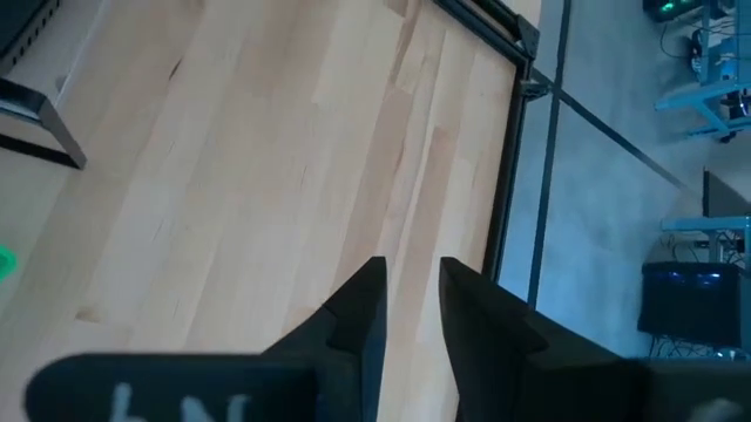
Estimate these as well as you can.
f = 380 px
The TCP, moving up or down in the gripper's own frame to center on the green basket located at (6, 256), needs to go 8.6 cm down.
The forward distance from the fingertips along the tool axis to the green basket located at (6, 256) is 17.1 cm.
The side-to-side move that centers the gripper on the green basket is 30.7 cm left.
